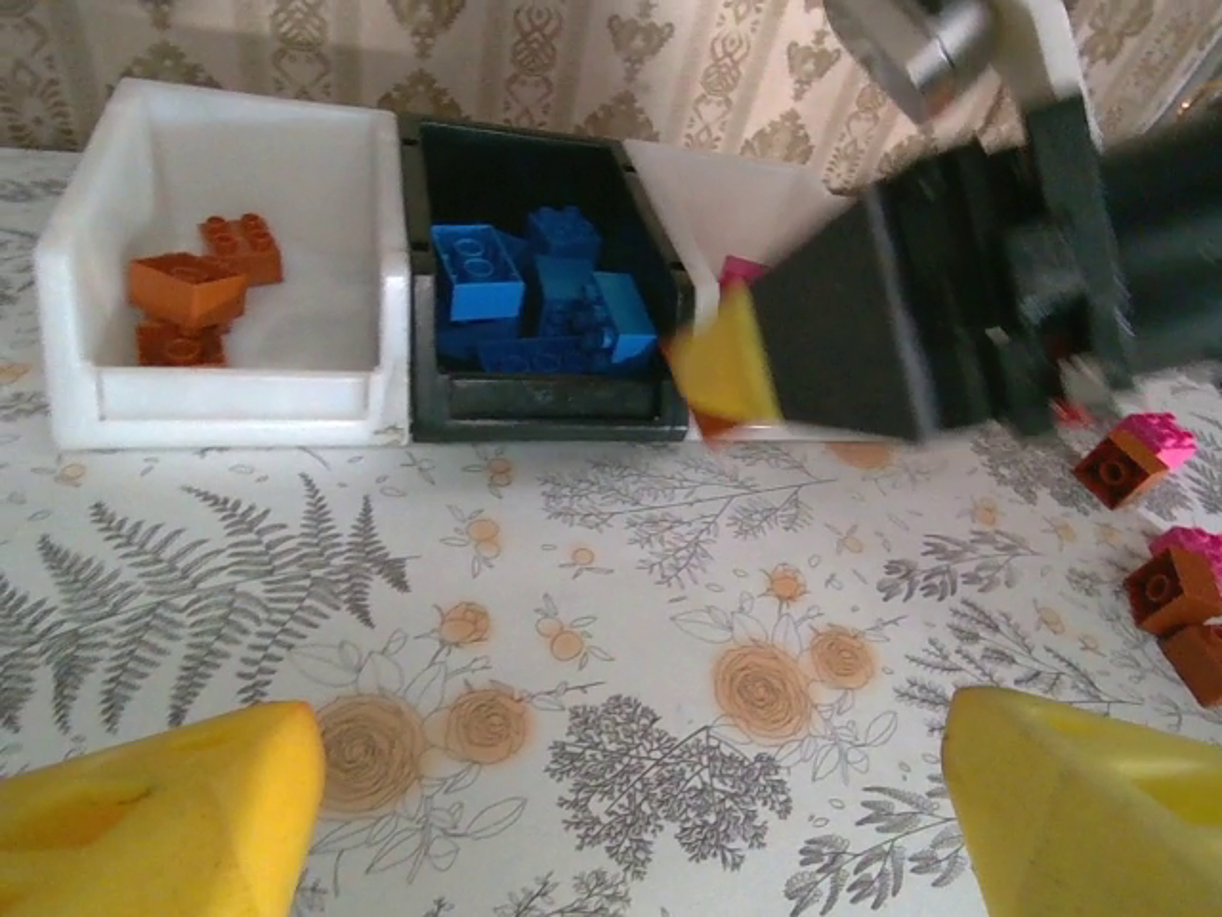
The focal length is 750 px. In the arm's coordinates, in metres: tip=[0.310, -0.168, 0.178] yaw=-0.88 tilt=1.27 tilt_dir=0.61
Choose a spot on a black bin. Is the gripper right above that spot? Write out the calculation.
Black bin: pixel (535, 405)
Going straight down, the gripper lands: below the picture
Error right in the picture ≈ -0.010 m
Error up in the picture ≈ 0.199 m
Picture right, in the arm's axes = (cos(yaw), sin(yaw)) = (cos(-0.88), sin(-0.88)) = (0.637, -0.771)
Picture up, in the arm's axes = (-sin(yaw), cos(yaw)) = (0.771, 0.637)
Move = error right × picture right + error up × picture up = -0.010 × (0.637, -0.771) + 0.199 × (0.771, 0.637) = (0.147, 0.134) m
Goal = tip + move = (0.310, -0.168) + (0.147, 0.134) = (0.457, -0.034) m
Distance to move = √(0.147² + 0.134²) = 0.199 m
Lined up (within 0.02 m)? 0.199 ≥ 0.02, so no
